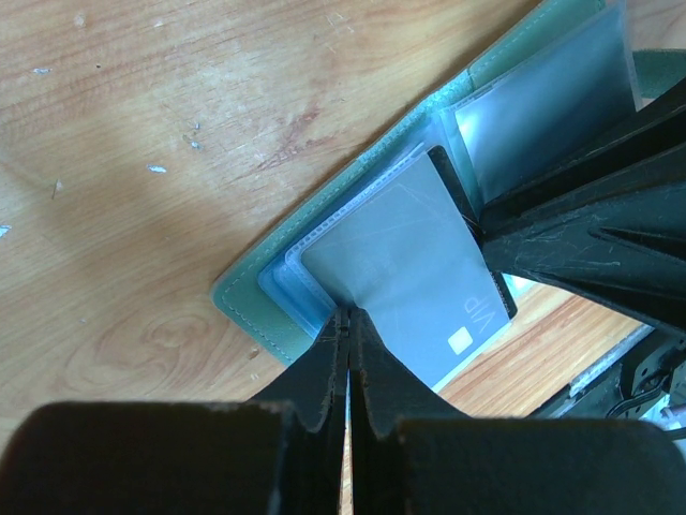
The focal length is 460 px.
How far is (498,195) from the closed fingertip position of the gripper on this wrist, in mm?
67

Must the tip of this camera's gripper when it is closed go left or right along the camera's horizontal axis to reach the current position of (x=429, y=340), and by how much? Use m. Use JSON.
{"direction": "right", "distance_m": 0.030}

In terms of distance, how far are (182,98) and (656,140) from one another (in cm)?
13.2

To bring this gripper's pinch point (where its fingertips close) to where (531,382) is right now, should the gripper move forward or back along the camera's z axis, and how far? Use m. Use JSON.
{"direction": "forward", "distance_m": 0.099}

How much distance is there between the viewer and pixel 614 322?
26.9 cm

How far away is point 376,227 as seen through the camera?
140mm

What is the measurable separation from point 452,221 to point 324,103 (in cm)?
5.6

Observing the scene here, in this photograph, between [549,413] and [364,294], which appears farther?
[549,413]

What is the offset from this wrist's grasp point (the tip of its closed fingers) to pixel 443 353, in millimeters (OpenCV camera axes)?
(36, 17, 25)

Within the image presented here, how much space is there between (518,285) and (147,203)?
0.474 feet

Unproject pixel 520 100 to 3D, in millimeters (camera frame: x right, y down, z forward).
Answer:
(57, -51, 148)

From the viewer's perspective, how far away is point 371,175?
0.136m

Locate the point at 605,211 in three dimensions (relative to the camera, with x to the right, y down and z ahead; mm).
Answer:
(73, -13, 127)

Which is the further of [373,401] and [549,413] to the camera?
[549,413]

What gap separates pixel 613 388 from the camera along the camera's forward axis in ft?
0.992

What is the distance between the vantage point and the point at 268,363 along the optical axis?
0.153 m

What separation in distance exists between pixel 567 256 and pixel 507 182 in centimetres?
3.4

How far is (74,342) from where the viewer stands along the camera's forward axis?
0.119m

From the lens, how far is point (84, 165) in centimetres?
10.5

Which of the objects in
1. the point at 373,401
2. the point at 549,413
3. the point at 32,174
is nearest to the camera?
the point at 373,401

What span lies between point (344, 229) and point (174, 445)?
10.7 centimetres

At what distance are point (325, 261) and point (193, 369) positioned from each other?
5.2 cm

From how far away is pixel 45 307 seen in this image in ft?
0.369

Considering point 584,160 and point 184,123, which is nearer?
point 184,123

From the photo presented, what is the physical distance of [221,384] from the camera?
147mm

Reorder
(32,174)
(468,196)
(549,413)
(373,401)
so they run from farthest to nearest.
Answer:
1. (549,413)
2. (468,196)
3. (32,174)
4. (373,401)

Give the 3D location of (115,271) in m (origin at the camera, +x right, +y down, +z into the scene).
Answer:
(-0.057, 0.004, 0.117)
